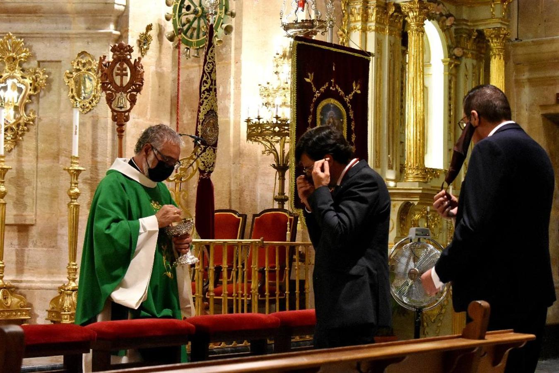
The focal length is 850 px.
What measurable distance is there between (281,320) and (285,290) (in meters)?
2.46

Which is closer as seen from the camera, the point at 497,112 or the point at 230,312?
the point at 497,112

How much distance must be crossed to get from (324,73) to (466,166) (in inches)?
135

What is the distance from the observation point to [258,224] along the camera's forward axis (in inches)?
365

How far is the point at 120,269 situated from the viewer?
4.73 meters

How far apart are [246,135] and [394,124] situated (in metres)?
1.75

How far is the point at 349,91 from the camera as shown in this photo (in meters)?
8.68

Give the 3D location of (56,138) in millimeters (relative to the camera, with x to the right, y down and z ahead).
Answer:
(-2429, -525, 9227)

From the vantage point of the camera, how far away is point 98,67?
28.8ft

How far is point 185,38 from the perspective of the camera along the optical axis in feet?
30.8

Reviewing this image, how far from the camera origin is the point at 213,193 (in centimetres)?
807

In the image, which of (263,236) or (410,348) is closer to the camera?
(410,348)

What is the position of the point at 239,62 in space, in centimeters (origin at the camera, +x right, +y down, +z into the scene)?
(-47, -147, 1004)

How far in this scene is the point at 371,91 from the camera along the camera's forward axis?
380 inches

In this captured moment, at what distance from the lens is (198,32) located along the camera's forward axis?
9375 mm

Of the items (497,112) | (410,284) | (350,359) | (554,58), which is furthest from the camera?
(554,58)

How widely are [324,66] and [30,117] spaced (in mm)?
3326

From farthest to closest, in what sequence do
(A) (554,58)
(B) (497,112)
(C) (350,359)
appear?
(A) (554,58), (B) (497,112), (C) (350,359)

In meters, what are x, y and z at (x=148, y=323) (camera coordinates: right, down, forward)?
(-0.71, 0.74, 4.55)

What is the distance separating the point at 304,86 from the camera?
26.2 feet

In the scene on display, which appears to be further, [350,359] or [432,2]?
[432,2]

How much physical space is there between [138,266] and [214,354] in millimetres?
2272

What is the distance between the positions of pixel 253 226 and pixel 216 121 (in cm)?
176
